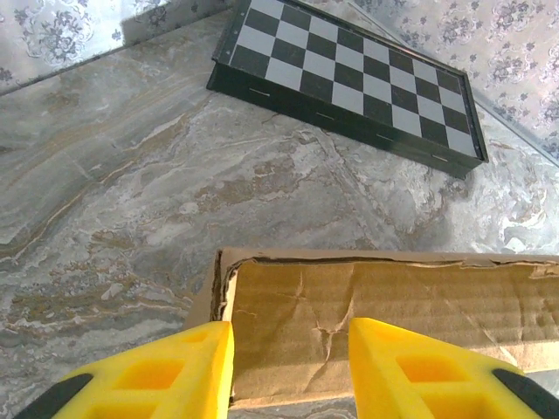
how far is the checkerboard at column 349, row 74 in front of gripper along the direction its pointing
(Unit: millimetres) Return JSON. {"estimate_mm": 387}
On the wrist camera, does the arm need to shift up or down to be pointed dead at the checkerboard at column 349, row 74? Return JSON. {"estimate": "up"}
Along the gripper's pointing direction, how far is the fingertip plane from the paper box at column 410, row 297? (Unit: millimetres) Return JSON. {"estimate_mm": 42}
